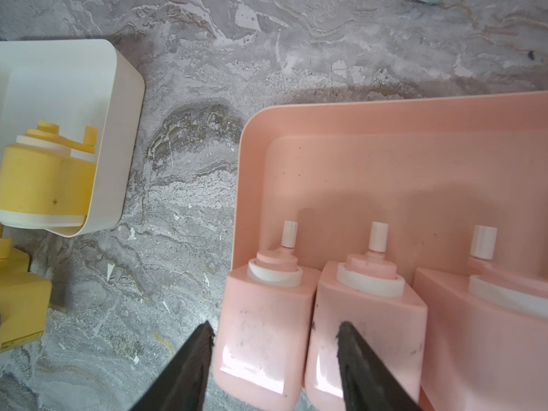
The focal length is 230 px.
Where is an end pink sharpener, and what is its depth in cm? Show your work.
Position in the image: (263, 323)
Edges: (221, 307), (310, 321)
Apparent size = sqrt((310 - 221)**2 + (321 - 307)**2) = 90 px
Real size ~ 5.1 cm
Depth = focal length * real size / apparent size = 230 * 5.1 / 90 = 13.0 cm
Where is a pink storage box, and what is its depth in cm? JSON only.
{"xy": [424, 143], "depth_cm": 18.0}
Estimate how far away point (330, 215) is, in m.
0.196
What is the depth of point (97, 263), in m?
0.269
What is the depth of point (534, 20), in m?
0.167
